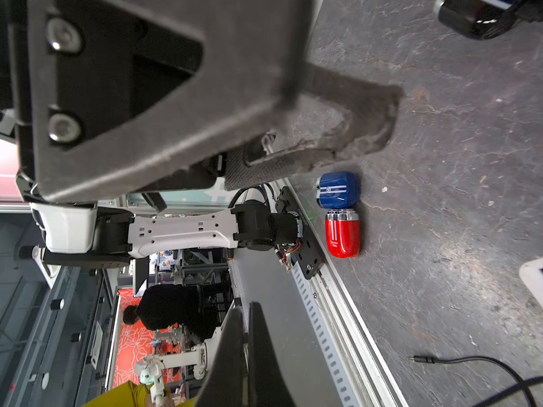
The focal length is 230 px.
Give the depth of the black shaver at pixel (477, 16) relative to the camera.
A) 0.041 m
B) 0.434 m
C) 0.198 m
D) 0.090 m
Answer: C)
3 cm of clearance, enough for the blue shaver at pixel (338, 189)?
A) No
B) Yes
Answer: A)
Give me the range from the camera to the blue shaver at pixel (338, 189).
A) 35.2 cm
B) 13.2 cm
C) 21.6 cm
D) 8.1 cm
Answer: A)
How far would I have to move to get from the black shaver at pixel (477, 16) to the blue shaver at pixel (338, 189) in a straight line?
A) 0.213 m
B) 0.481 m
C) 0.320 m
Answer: A)
